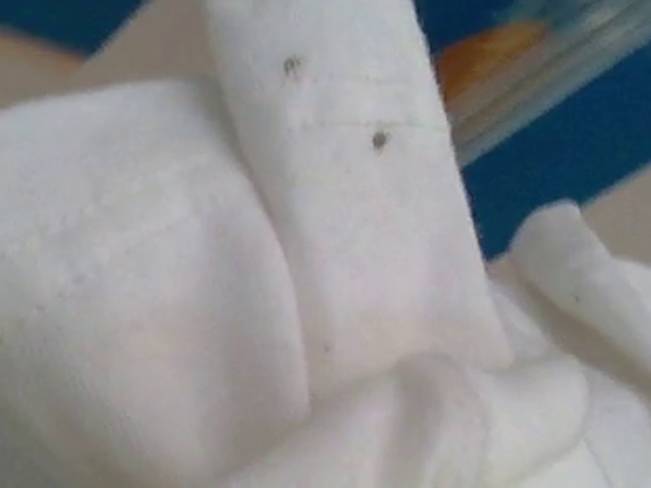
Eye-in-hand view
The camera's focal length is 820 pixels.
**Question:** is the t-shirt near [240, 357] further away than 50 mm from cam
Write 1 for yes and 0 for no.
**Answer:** 1

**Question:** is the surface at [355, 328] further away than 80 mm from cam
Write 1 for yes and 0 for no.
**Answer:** 1

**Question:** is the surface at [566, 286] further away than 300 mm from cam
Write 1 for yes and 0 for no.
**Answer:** 0

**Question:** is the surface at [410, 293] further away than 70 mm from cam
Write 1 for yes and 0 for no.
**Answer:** 1

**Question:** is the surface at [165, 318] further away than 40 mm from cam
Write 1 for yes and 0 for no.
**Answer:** 1

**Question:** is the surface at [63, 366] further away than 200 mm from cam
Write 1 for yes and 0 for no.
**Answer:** 0

